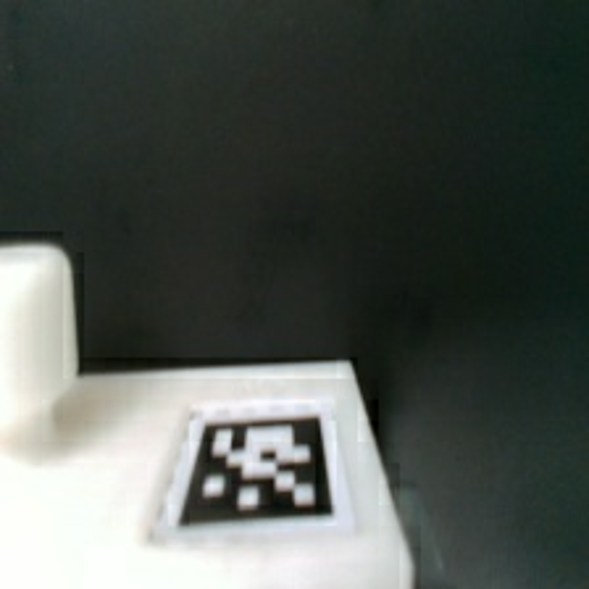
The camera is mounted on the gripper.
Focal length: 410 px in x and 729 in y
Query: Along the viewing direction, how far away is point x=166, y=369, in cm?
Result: It's roughly 8.9 cm from the lens.
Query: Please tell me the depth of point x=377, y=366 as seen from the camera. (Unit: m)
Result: I'd say 0.091 m.
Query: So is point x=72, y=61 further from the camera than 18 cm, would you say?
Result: No.
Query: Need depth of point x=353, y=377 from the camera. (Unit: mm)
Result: Somewhere near 88 mm.
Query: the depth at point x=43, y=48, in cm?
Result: Around 8.0 cm.
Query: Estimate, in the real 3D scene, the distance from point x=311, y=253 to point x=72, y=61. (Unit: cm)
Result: Just about 5.1 cm.
